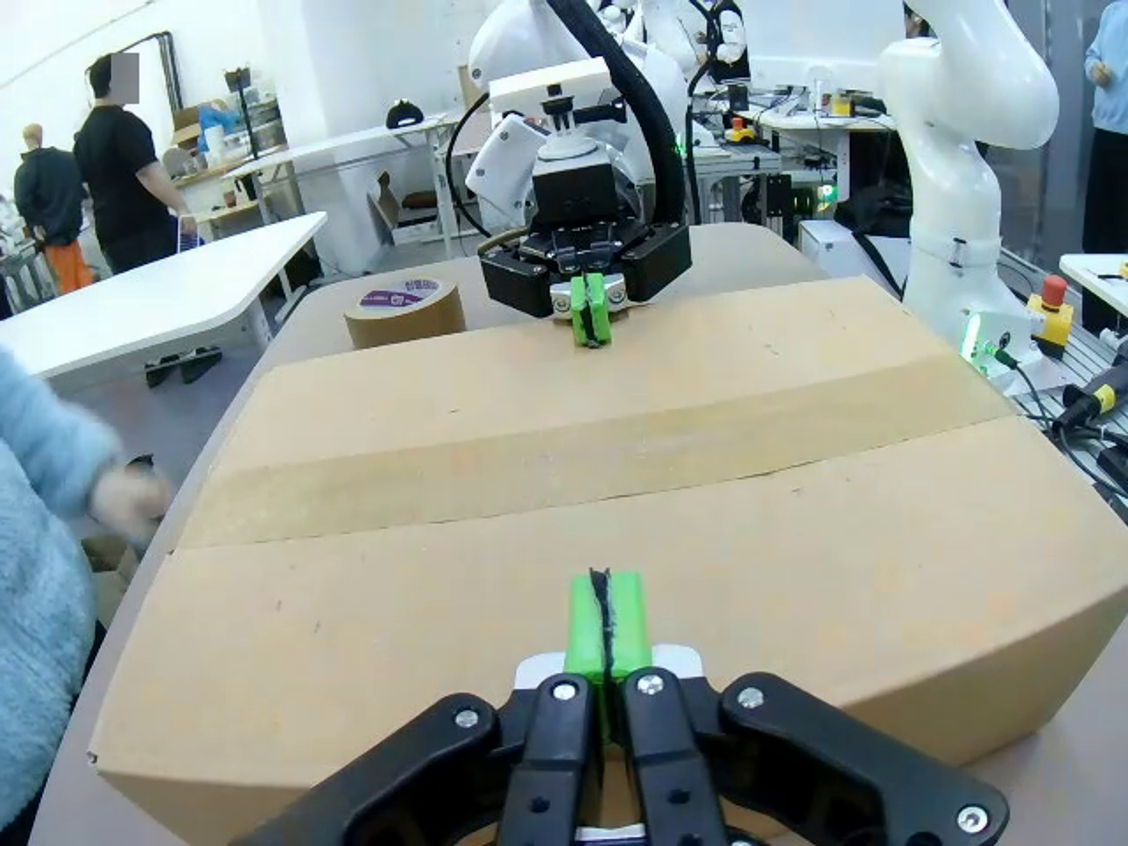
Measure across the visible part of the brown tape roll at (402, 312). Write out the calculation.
True size ≈ 10.6 cm
Opposite edges: (344, 320), (460, 300)
Size in pixels = √((460 − 344)² + (320 − 300)²) = 118 px
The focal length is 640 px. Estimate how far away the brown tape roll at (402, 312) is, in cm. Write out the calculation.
Depth = focal length × true size / size in pixels = 640 × 10.6 / 118 = 57.5 cm
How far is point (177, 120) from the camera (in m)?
4.102
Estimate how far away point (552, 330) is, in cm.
32.8
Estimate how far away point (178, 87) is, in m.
4.029
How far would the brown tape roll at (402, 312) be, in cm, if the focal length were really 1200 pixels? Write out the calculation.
Depth = focal length × true size / size in pixels = 1200 × 10.6 / 118 = 107.8 cm
